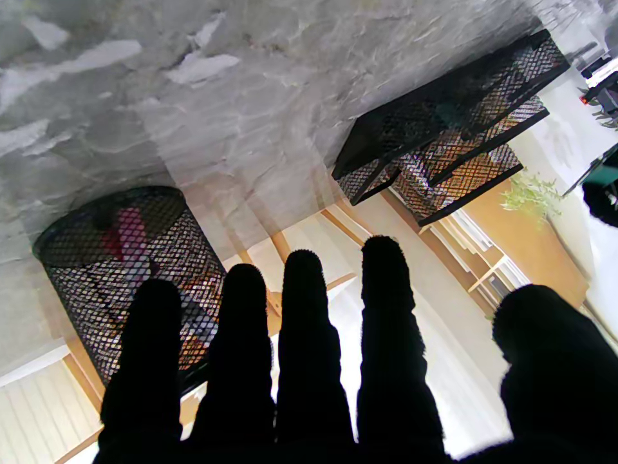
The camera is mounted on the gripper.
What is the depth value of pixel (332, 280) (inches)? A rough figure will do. 19
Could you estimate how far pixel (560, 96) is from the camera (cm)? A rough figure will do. 79
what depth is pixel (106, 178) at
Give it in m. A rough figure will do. 0.16
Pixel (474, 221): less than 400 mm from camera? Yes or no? No
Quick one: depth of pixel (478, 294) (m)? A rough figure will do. 0.51
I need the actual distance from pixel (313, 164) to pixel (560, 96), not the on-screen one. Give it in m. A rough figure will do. 0.79
